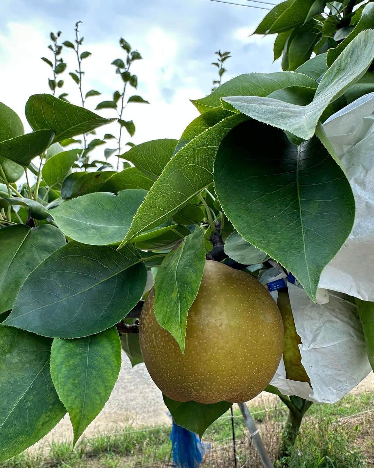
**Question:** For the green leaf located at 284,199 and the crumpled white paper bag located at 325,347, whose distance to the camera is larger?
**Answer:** the crumpled white paper bag

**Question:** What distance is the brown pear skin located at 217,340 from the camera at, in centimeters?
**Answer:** 39.4 cm

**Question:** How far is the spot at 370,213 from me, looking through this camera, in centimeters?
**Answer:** 36.7 cm

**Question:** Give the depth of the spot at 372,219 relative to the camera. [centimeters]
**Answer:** 36.6 cm

